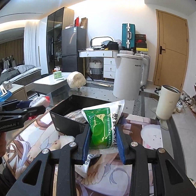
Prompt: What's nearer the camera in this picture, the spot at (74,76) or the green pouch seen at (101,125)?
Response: That's the green pouch seen at (101,125).

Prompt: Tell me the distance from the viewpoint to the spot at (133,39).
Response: Around 153.5 centimeters.

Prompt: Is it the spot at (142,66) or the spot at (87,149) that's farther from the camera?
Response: It would be the spot at (142,66).

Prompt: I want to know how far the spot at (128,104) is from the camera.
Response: 41.0 centimeters.

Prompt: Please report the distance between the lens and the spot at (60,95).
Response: Roughly 50.5 centimeters.

